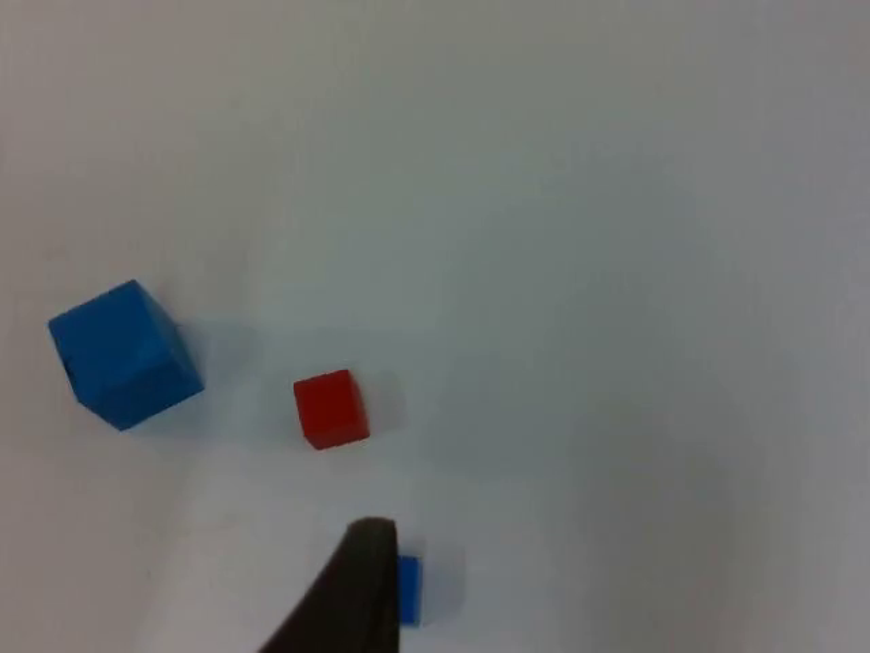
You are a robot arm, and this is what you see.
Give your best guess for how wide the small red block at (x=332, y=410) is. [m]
Maybe 0.031 m.

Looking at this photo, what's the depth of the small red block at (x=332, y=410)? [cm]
About 40.7 cm from the camera.

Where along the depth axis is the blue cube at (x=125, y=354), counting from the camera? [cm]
Somewhere near 40.6 cm.

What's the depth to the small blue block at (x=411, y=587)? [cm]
Close to 36.9 cm.

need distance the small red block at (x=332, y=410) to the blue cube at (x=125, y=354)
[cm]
Just about 10.4 cm.

